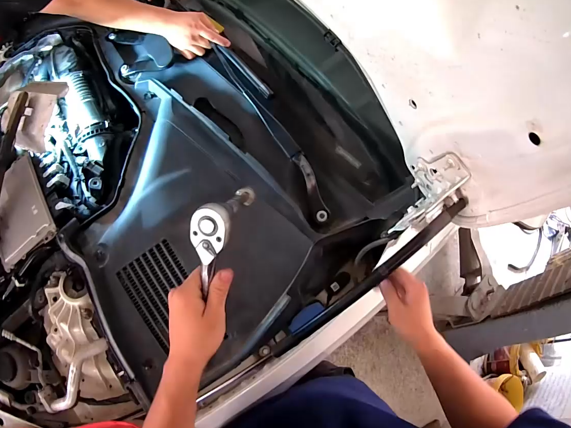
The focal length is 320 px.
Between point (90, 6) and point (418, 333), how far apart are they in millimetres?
984

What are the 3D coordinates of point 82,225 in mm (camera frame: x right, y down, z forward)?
(-382, 16, 506)

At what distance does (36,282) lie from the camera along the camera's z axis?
47.9cm

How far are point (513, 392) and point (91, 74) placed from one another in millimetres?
2690

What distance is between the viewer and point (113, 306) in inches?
19.18

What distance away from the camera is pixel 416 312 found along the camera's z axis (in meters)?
0.399

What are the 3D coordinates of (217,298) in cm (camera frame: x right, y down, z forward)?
(-7.5, 9.3, 33.1)

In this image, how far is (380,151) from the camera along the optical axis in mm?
721

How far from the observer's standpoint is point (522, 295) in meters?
1.205

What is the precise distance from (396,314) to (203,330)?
26.3 centimetres

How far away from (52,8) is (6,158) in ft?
1.503

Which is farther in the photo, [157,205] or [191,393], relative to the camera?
[157,205]

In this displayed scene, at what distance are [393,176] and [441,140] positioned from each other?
37.1cm

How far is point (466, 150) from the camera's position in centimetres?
30.3

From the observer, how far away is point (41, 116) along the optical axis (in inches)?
19.26

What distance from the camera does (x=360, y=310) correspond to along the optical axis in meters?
0.685

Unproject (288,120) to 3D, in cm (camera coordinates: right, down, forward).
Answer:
(1.3, -36.0, 118.0)

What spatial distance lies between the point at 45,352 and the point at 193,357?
1.722ft

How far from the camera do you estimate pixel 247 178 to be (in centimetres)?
58.4

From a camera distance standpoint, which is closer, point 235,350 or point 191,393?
point 191,393
